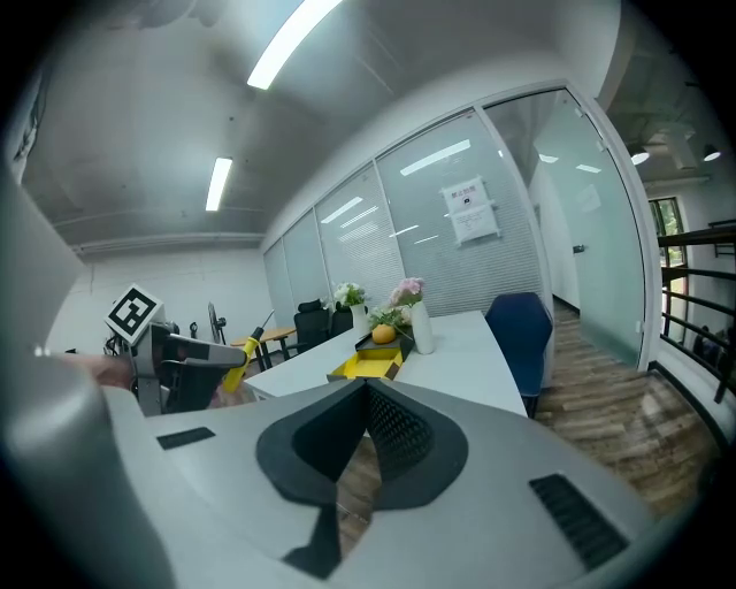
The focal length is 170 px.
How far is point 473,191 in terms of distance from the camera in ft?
3.693

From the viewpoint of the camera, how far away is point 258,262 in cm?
386.0

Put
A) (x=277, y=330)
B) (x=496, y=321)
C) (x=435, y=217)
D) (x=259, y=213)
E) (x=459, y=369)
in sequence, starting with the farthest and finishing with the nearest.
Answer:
(x=259, y=213) → (x=277, y=330) → (x=435, y=217) → (x=496, y=321) → (x=459, y=369)

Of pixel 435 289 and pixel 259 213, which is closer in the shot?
pixel 435 289

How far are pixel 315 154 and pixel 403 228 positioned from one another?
208.5 centimetres

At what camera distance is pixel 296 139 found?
217.3 centimetres

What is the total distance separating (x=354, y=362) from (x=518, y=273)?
4.191ft

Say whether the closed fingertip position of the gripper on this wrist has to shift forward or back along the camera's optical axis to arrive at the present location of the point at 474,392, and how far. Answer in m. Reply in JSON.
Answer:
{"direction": "forward", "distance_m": 0.228}

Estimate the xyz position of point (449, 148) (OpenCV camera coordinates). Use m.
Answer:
(0.704, -1.252, 1.164)

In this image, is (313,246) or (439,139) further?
(313,246)

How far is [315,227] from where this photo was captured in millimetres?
2390

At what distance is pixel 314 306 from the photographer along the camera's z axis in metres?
2.363

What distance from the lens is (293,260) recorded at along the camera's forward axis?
291.1 centimetres

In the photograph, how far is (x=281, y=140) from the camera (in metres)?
2.192

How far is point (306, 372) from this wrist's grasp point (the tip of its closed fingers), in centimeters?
68.9

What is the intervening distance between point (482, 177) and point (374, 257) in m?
1.227

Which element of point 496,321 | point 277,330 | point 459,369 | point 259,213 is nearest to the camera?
point 459,369

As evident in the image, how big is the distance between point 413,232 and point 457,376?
134.6 centimetres

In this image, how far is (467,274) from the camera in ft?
4.151

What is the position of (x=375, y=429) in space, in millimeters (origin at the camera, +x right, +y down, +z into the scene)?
(5, 83, 90)

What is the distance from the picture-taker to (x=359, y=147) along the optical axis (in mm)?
1751

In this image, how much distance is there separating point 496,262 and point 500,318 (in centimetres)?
43.8

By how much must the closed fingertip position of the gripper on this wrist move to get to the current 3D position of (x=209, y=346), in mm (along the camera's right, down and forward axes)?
(-189, 13, 60)

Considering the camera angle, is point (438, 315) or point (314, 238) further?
point (314, 238)

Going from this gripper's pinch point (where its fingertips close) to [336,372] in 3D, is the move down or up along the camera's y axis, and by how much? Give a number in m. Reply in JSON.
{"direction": "down", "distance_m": 0.217}

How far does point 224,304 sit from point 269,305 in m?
1.029

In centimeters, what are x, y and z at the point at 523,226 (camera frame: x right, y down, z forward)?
(112.7, -48.7, 95.6)
